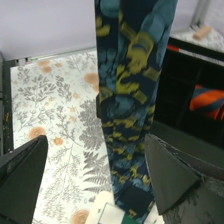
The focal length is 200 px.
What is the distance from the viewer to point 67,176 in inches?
15.87

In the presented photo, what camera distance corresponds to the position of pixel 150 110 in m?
0.207

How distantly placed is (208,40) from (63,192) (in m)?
0.655

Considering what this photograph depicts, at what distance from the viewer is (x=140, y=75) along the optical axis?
164 mm

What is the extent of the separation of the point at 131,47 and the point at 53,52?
601 mm

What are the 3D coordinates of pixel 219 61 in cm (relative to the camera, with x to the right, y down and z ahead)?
(26.2, -12.3, 51.1)

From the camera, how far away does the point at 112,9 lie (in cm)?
12.7

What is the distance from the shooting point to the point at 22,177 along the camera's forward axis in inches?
3.87

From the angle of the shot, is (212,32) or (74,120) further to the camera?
(212,32)

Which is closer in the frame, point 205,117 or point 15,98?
point 205,117

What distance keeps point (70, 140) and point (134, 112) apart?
0.932 ft

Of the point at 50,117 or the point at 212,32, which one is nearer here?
the point at 50,117

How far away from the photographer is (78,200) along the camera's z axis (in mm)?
377

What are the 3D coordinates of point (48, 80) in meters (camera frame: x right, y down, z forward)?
(-0.181, -0.089, 0.561)

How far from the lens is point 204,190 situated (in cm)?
7.0

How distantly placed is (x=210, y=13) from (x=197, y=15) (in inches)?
1.74

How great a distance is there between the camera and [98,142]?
0.451m
